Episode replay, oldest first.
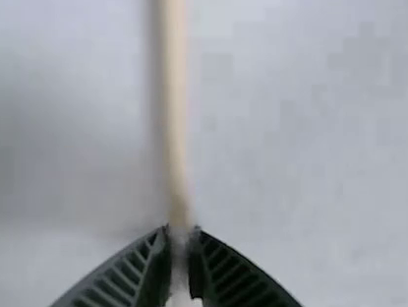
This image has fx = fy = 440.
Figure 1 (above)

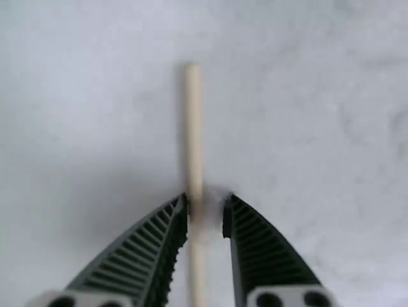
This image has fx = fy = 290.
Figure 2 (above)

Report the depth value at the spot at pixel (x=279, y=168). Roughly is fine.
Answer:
15 centimeters.
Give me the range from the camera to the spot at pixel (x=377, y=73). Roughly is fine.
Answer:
13 centimeters.
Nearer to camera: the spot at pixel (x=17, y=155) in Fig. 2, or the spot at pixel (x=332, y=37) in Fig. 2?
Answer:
The spot at pixel (x=332, y=37) in Fig. 2.
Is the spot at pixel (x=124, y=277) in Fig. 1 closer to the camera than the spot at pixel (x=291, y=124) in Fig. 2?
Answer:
Yes.
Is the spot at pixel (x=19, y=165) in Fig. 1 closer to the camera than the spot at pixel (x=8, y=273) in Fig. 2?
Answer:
Yes.
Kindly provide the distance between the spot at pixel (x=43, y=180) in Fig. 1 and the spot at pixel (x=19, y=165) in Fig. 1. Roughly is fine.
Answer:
1 centimeter.
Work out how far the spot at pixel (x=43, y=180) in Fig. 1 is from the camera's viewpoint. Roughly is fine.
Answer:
15 centimeters.
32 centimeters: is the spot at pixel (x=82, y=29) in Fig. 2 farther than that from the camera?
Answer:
No.
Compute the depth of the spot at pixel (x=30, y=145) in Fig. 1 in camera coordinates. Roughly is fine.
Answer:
14 centimeters.
